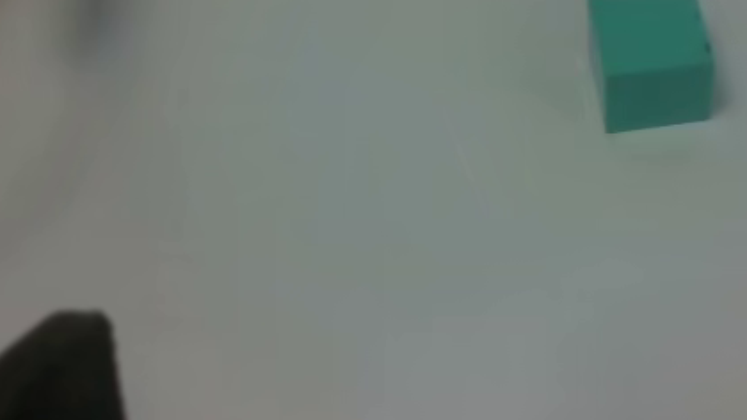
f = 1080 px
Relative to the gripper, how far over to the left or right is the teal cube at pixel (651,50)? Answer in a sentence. The arm's lateral step to align the jaws with the teal cube at pixel (651,50) is 8 centimetres right.
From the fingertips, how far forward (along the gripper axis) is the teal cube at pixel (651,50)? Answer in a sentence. Along where the gripper points, the separation between its tips and the teal cube at pixel (651,50) is 27 centimetres.
